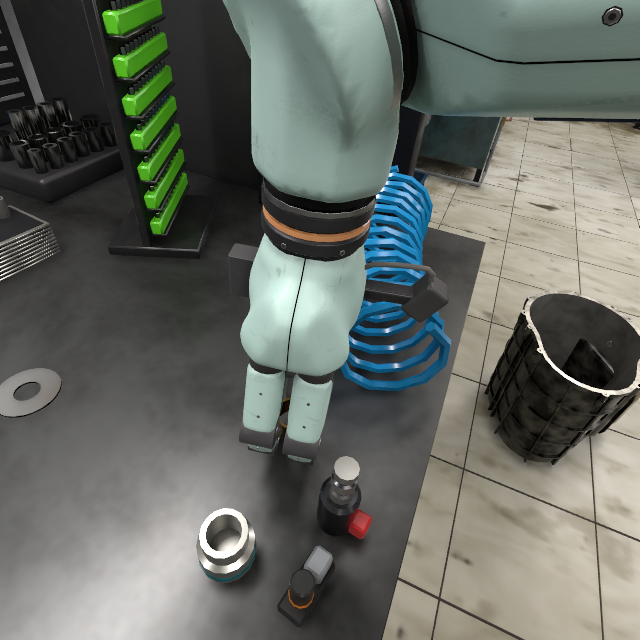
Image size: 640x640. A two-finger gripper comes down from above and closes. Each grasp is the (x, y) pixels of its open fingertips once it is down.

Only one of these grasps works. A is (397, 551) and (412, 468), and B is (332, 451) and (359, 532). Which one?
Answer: B

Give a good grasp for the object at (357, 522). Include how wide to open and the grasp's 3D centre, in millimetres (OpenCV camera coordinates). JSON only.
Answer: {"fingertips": [[313, 526], [379, 470]], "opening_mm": 63, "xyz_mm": [20, 123, 287]}

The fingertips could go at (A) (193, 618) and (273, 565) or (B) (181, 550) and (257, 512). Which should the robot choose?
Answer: B

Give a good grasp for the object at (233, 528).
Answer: [[182, 567], [270, 534]]

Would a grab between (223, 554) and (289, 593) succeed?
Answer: No

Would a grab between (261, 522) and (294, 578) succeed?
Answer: No

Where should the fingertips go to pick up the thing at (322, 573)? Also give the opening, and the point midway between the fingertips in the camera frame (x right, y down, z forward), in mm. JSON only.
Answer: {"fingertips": [[285, 566], [331, 603]], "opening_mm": 38, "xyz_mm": [-8, 179, 281]}

